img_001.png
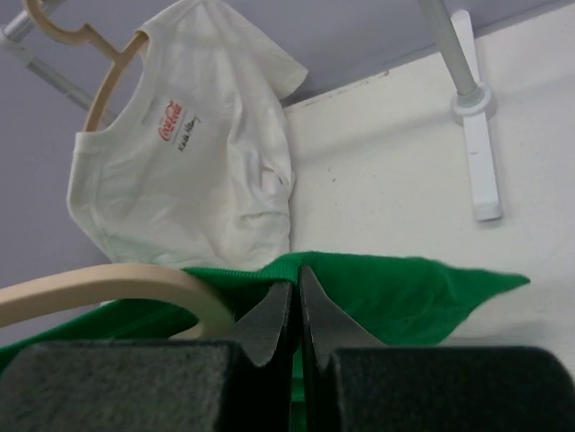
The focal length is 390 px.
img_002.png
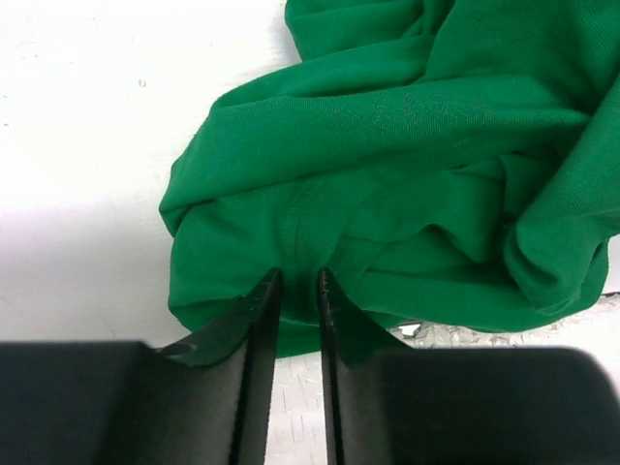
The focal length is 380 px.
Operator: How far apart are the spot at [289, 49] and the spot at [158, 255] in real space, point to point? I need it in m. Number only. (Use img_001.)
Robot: 0.454
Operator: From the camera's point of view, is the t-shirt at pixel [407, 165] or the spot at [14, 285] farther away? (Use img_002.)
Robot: spot at [14, 285]
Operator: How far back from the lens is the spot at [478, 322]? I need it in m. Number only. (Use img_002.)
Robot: 0.174
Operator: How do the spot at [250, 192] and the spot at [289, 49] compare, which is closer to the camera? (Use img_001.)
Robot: spot at [250, 192]
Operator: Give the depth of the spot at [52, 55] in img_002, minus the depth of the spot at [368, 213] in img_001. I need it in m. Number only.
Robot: -0.388
